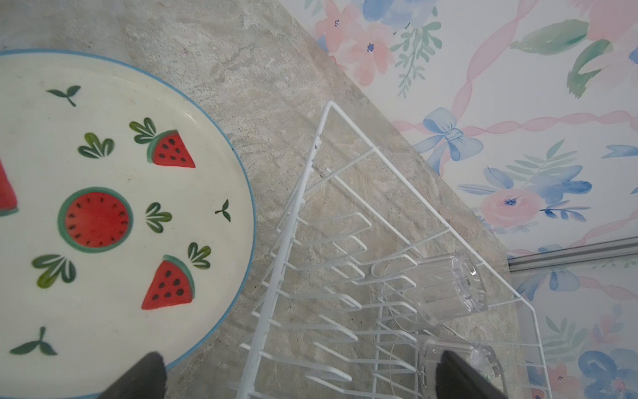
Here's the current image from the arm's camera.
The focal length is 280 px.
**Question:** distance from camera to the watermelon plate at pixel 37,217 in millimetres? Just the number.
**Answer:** 155

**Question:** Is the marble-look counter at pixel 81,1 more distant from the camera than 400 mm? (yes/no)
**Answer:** No

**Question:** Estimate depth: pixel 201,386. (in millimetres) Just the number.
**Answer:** 208

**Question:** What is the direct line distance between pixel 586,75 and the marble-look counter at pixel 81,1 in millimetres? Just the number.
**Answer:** 664

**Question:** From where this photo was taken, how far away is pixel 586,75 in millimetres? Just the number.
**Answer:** 467

